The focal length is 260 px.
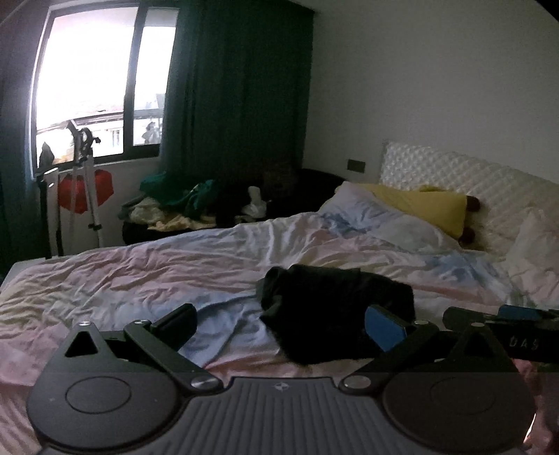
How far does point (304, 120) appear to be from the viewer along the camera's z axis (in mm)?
2204

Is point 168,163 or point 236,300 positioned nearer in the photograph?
point 236,300

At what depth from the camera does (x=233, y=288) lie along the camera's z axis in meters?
0.741

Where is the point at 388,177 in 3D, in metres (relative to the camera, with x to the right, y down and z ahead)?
(0.742, -0.468, 1.715)

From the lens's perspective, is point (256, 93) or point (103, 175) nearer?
point (103, 175)

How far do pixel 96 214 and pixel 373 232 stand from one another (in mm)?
1464

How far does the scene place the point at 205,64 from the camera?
155.2 cm

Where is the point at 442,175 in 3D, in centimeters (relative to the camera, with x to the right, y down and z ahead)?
(98.3, -42.8, 137.2)

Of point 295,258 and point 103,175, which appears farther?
point 103,175

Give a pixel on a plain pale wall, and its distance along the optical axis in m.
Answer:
(436,70), 1.204 m

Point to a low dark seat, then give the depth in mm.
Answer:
[229,207], 1675 mm

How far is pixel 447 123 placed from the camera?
4.160 feet

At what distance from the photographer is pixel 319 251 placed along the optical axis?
40.23 inches

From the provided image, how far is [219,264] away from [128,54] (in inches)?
77.60

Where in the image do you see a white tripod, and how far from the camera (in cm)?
(90, 189), 111.3 cm

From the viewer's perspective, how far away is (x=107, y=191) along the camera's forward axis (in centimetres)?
136.6

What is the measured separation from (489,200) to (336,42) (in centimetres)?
178.5

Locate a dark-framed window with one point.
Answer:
[101, 87]

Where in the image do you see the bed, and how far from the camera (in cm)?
[139,276], 73.4 cm

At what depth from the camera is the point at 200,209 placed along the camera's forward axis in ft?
5.283

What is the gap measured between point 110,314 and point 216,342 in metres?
0.309

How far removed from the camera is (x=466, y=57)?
3.307 ft
